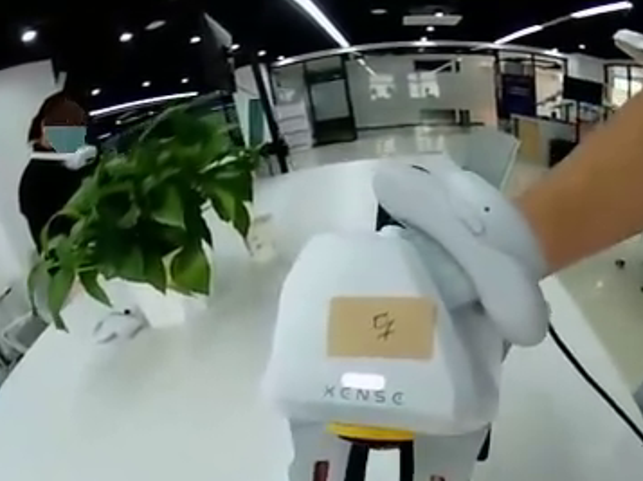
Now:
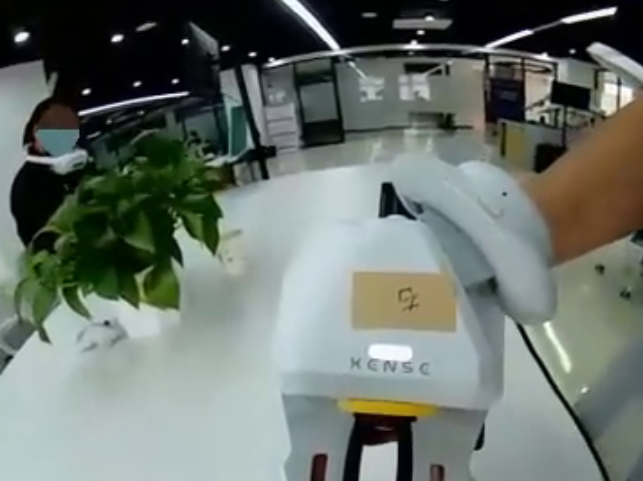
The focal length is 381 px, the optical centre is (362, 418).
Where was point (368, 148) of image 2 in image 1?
[380, 146]
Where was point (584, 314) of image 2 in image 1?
[606, 309]
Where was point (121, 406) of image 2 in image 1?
[145, 398]
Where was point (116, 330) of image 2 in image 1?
[137, 319]
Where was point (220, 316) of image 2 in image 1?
[251, 303]
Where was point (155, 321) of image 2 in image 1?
[181, 309]
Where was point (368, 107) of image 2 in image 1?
[379, 104]
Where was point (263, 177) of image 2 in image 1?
[282, 170]
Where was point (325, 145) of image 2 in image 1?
[337, 142]
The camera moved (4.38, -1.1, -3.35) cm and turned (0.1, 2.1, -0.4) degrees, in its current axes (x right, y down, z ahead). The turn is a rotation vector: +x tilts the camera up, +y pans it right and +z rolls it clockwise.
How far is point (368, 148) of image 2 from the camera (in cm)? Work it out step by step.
Same point in image 1: (380, 146)
Lens distortion: too large to triangulate
Depth ≈ 422.3 cm
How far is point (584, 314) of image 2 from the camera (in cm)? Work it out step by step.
Same point in image 1: (606, 309)
Lens distortion: too large to triangulate
Depth ≈ 171.1 cm
